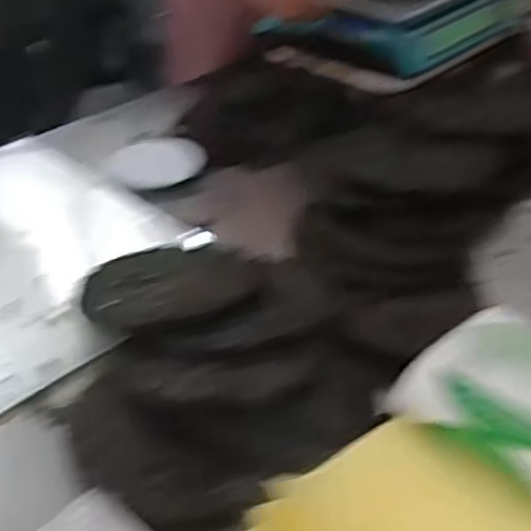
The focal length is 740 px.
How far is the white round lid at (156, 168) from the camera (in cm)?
109.8
